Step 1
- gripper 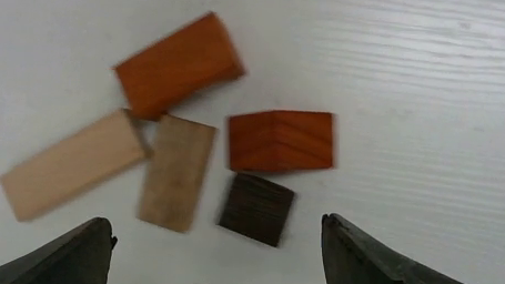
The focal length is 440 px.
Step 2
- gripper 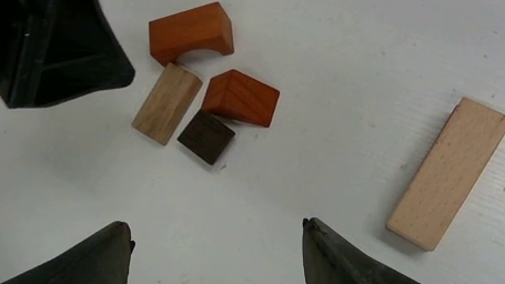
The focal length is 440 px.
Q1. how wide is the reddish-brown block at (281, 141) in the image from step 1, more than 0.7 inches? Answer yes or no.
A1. Yes.

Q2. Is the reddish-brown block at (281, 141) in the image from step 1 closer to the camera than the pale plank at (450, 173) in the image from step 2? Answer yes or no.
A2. Yes.

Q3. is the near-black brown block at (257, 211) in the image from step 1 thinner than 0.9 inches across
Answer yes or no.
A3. No.

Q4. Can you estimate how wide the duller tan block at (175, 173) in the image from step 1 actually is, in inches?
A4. 1.3 inches.

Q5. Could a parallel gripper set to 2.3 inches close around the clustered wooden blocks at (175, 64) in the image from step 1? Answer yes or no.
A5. Yes.

